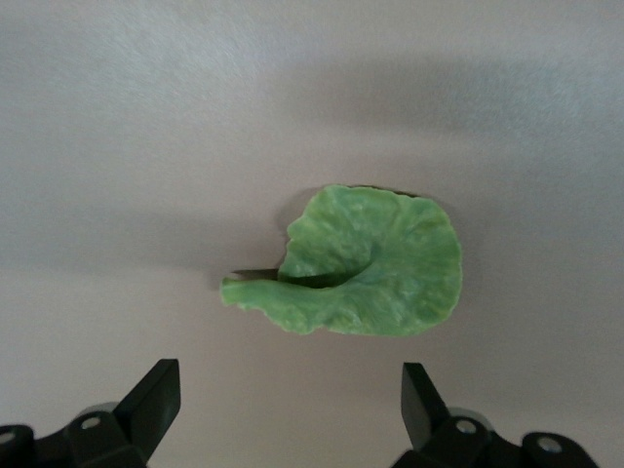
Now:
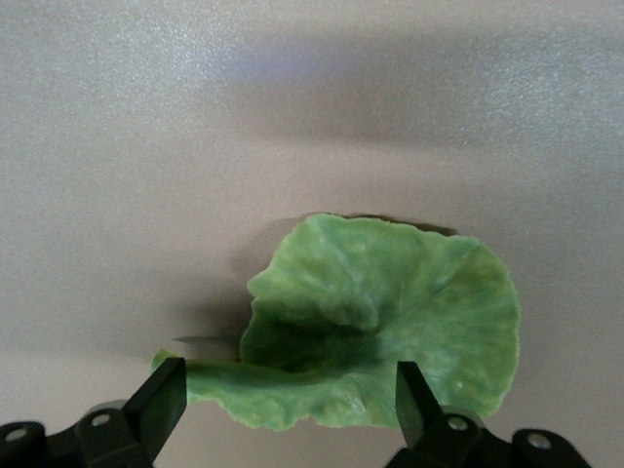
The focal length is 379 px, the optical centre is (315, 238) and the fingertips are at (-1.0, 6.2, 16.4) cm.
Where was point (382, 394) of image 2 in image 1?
[373, 310]
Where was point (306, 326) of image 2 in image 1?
[323, 258]
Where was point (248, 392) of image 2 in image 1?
[283, 303]
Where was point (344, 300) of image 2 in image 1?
[348, 241]
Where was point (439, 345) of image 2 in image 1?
[410, 276]
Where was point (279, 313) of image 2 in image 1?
[306, 249]
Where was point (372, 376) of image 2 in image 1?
[366, 297]
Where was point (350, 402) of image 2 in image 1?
[351, 317]
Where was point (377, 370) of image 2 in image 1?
[370, 292]
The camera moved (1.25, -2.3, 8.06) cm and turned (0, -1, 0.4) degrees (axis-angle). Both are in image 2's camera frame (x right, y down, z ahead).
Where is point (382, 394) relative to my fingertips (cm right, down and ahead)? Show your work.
Match in image 1: (373, 310)
Lens distortion: small
With the camera's turn undone = (373, 310) rotated by (0, 1, -0.4) degrees = (380, 310)
Shift in y = 310 - 394 = -84 px
Pixels from centre = 310 - 238 = 72 px
Depth = (focal length * move down - pixels from centre * move ahead) / shift = (379 * (-2.3) - 72 * 8.06) / (-84) = (-871.7 - 580.32) / (-84) = -1452.02 / (-84) = 17.3 cm
Right of the camera = (x - centre x) * depth / focal length = (382 - 315) * 17.3 / 379 = 3.1 cm
Down from the camera = (y - centre y) * depth / focal length = (394 - 238) * 17.3 / 379 = 7.1 cm
Offset = (right, down, depth) - fingertips = (3.1, 7.1, 17.3) - (-1.0, 6.2, 16.4) = (4.1, 0.9, 0.9) cm
Between the fingers? maybe
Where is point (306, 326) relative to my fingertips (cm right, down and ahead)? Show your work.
Match in image 1: (323, 258)
Lens distortion: small
With the camera's turn undone = (323, 258) rotated by (0, 1, -0.4) degrees = (330, 258)
Shift in y = 258 - 326 = -68 px
Pixels from centre = 258 - 238 = 20 px
Depth = (focal length * move down - pixels from centre * move ahead) / shift = (379 * (-2.3) - 20 * 8.06) / (-68) = (-871.7 - 161.2) / (-68) = -1032.9 / (-68) = 15.2 cm
Right of the camera = (x - centre x) * depth / focal length = (306 - 315) * 15.2 / 379 = -0.4 cm
Down from the camera = (y - centre y) * depth / focal length = (326 - 238) * 15.2 / 379 = 3.5 cm
Offset = (right, down, depth) - fingertips = (-0.4, 3.5, 15.2) - (-1.0, 6.2, 16.4) = (0.6, -2.7, -1.2) cm
Between the fingers? no
